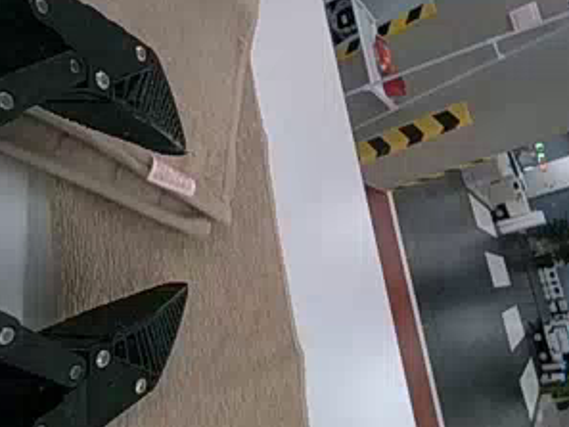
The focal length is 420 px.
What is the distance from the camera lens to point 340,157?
1.637ft

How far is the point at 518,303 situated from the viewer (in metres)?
7.42

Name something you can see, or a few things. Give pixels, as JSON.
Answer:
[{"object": "pale label", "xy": [173, 177]}]

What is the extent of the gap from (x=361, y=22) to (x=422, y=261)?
2.21 m

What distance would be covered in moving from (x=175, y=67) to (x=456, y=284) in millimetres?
4511

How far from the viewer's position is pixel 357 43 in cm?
238.8

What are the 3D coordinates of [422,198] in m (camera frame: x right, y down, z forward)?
(1.408, -0.156, 4.101)

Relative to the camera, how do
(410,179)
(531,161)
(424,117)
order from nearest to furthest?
(424,117) → (410,179) → (531,161)

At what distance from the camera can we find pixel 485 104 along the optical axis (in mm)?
1925

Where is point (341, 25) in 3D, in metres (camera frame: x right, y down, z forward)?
(0.354, -1.144, 2.508)

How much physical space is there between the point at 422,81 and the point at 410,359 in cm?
181.0

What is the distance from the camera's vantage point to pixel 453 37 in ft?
6.74

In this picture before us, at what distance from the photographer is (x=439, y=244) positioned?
419.3 centimetres

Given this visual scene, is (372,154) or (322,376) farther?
(372,154)

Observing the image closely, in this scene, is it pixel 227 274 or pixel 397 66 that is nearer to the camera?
pixel 227 274

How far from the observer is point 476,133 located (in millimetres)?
2177

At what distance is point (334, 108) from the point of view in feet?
1.73

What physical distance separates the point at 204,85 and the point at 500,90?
196.9 centimetres
